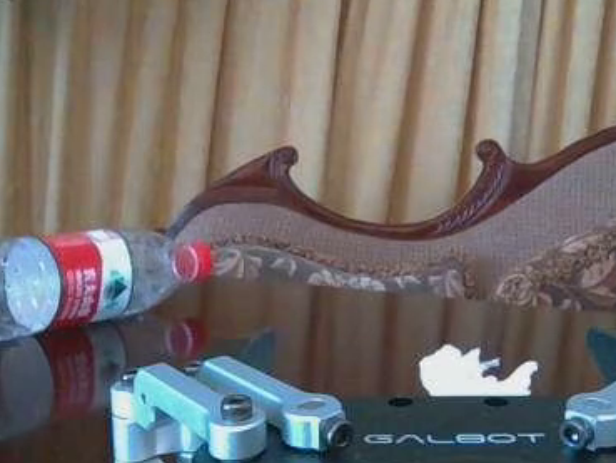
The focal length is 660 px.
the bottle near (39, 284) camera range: 0.4 meters
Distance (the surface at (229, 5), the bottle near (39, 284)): 2.0 meters
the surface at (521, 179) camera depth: 1.8 meters
